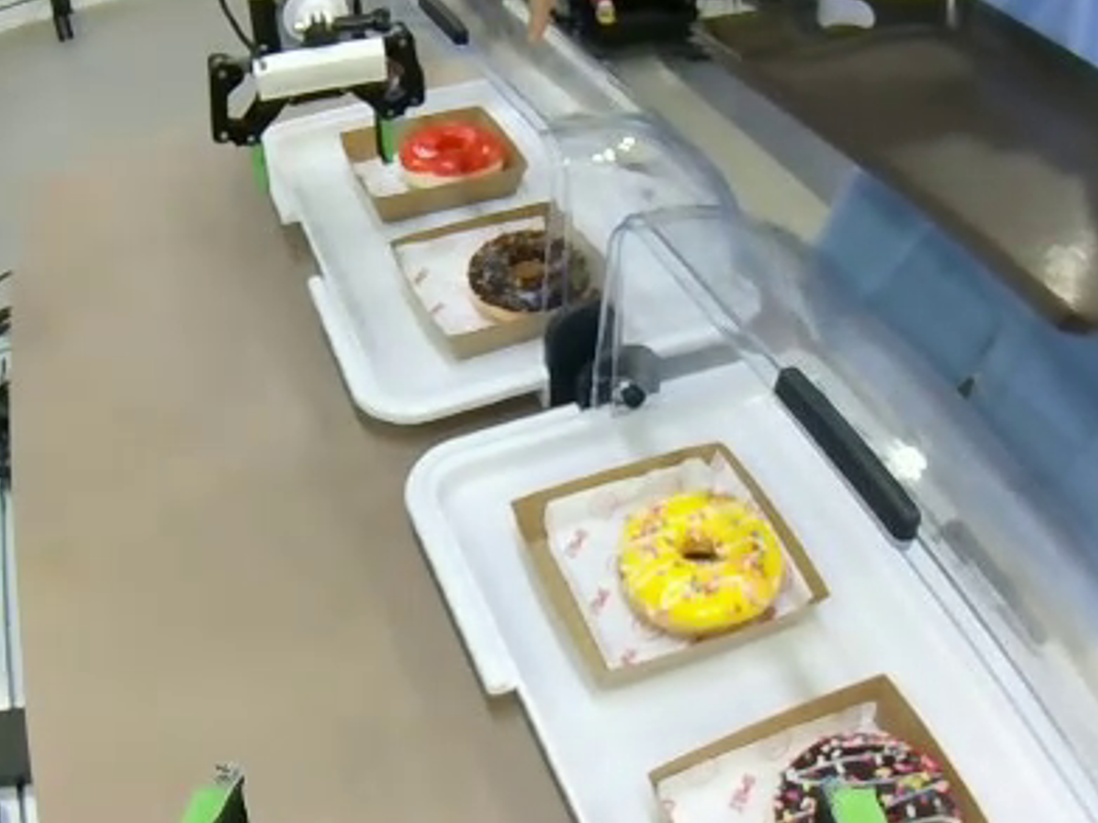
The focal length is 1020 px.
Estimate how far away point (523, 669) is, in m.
0.545
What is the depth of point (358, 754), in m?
0.525
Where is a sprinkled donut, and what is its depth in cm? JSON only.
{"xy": [874, 759], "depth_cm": 45.7}
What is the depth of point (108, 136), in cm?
283.7
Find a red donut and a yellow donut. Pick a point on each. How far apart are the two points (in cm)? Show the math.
Red donut: pixel (445, 153), depth ≈ 85.0 cm
Yellow donut: pixel (700, 554), depth ≈ 56.0 cm
Gap across the image ≈ 37.2 cm
Depth gap = 85.0 - 56.0 = 29.0 cm
Total distance = √(gap across the image² + depth gap²) = √(37.2² + 29.0²) = 47.2 cm
